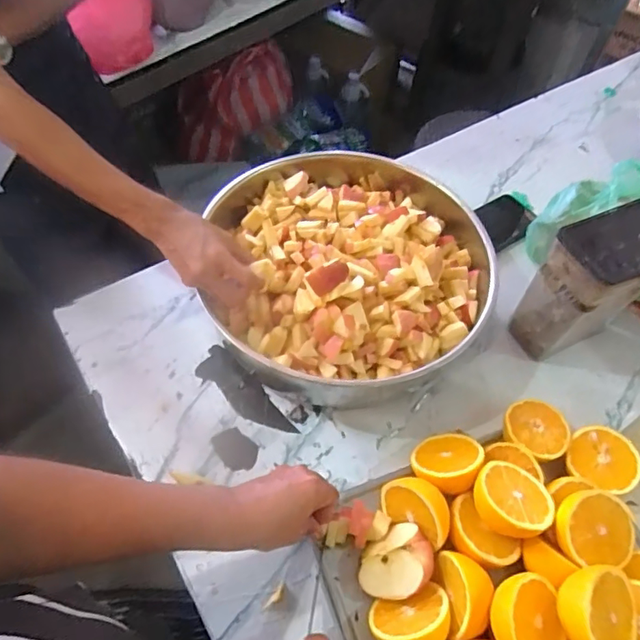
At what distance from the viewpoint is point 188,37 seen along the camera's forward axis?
1.166 meters

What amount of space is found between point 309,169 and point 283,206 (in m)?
0.082

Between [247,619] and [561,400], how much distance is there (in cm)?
44.7

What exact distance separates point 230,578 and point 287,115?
59.62 inches

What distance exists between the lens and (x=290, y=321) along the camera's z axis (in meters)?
0.595

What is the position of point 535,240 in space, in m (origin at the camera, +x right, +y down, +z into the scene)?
(0.312, -0.115, 0.747)

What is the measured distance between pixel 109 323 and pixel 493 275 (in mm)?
501

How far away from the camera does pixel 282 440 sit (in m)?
0.601

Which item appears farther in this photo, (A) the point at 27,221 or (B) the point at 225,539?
(A) the point at 27,221

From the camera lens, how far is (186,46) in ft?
3.664

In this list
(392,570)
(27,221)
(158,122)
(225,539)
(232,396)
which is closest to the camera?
(225,539)

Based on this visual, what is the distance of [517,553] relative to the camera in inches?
19.88

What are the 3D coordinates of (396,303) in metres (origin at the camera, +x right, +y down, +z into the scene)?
(0.087, -0.019, 0.586)

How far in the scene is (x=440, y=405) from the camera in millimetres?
645

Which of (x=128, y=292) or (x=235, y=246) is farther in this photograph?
(x=128, y=292)

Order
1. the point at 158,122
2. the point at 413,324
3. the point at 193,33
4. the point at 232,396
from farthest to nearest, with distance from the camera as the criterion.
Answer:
the point at 158,122
the point at 193,33
the point at 232,396
the point at 413,324

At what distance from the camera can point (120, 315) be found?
694 millimetres

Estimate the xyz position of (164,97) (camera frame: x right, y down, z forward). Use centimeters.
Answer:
(-45.7, -65.3, 151.3)

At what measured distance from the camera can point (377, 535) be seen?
0.524m

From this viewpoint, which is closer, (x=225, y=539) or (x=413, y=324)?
(x=225, y=539)

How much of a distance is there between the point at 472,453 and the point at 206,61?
1050 mm

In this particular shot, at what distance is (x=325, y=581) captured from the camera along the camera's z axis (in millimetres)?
515

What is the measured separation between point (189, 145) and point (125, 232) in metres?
0.969
